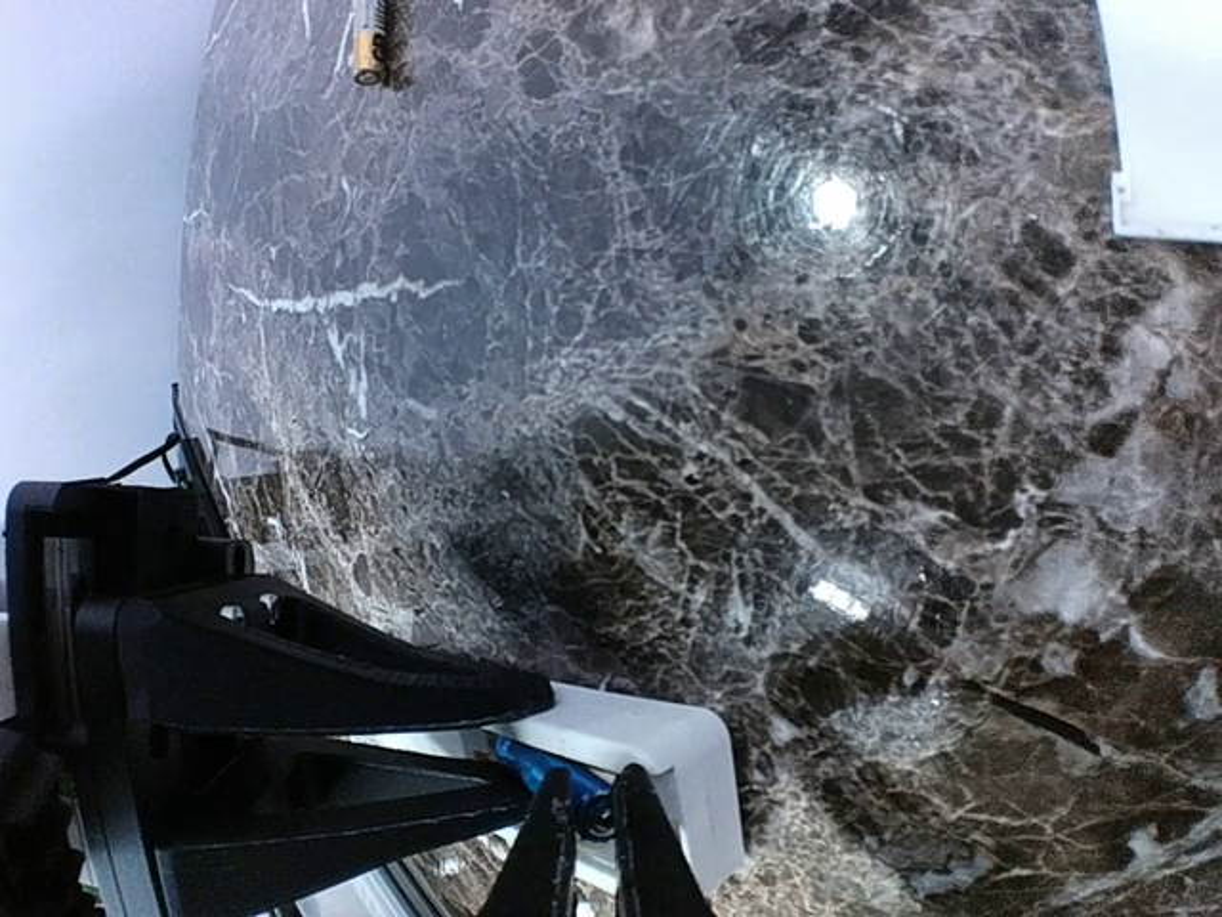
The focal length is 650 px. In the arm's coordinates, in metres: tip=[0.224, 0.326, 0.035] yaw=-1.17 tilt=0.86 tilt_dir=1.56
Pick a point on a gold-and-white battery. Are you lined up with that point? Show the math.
Gold-and-white battery: pixel (371, 42)
Spot straight below the gripper: (700, 730)
Gap right in the picture ≈ -0.117 m
Gap up in the picture ≈ 0.170 m
Picture right, in the arm's axes = (cos(yaw), sin(yaw)) = (cos(-1.17), sin(-1.17)) = (0.390, -0.921)
Picture up, in the arm's axes = (-sin(yaw), cos(yaw)) = (0.921, 0.390)
Move = gap right × picture right + gap up × picture up = -0.117 × (0.390, -0.921) + 0.170 × (0.921, 0.390) = (0.111, 0.174) m
New position = tip + move = (0.224, 0.326) + (0.111, 0.174) = (0.335, 0.500) m
Distance to move = √(0.111² + 0.174²) = 0.206 m
Lined up (within 0.02 m)? 0.206 ≥ 0.02, so no
